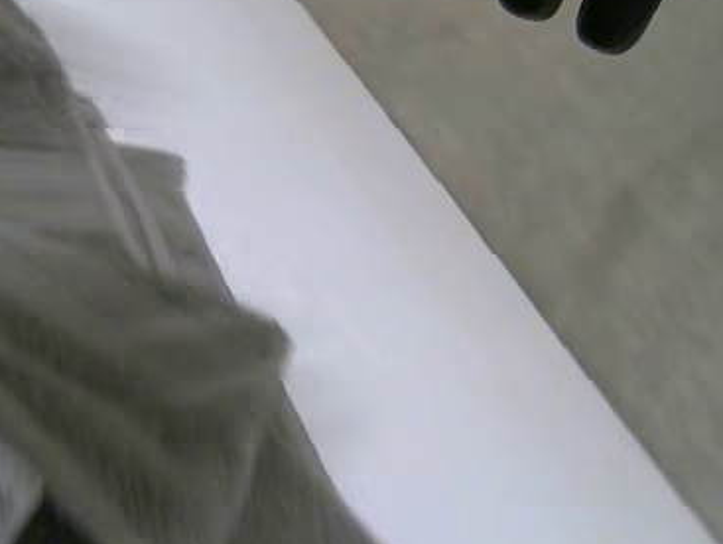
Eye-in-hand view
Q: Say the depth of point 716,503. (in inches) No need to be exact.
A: approximately 24 in
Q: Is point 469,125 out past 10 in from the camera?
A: yes
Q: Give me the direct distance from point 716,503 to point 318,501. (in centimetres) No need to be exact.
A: approximately 43 cm
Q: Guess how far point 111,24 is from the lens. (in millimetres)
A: approximately 466 mm
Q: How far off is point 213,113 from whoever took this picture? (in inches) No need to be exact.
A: approximately 19 in
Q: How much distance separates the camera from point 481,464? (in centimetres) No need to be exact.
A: approximately 44 cm
